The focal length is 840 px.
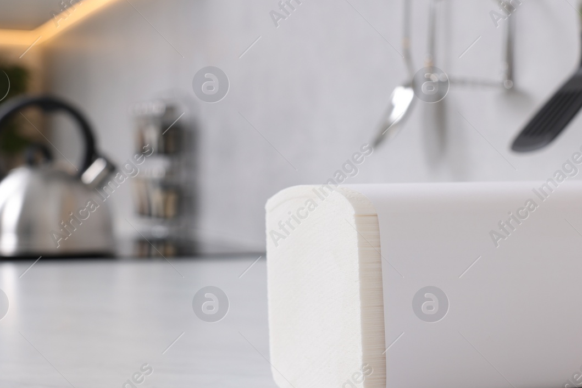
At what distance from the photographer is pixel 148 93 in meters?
2.31

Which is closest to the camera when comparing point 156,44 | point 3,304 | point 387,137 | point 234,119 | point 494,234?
point 494,234

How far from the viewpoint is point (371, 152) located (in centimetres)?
130

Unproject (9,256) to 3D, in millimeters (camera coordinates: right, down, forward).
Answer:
(-464, 104, 1396)

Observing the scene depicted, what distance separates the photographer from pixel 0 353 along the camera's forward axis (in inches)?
26.7

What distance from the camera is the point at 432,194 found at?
49cm

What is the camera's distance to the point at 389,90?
125 centimetres

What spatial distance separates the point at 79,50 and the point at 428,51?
2.14m

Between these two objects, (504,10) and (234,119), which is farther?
(234,119)

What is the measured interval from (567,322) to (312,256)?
0.16m

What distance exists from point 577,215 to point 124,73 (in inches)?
84.6

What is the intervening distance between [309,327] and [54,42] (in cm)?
323

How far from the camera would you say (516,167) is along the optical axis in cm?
99

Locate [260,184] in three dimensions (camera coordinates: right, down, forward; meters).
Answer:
(-0.06, -0.02, 1.68)

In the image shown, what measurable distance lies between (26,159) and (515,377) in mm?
1238

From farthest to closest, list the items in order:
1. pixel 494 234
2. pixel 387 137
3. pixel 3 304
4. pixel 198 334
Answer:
pixel 387 137 → pixel 3 304 → pixel 198 334 → pixel 494 234

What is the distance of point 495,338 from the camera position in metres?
0.49

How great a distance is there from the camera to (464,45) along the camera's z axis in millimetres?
1103

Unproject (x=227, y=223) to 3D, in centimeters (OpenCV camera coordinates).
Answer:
(-14, 7, 183)

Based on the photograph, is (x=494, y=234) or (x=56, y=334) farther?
(x=56, y=334)

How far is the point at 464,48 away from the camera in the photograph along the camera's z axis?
3.62 ft

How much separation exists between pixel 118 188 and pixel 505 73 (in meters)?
1.76

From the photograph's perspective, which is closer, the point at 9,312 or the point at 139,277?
the point at 9,312
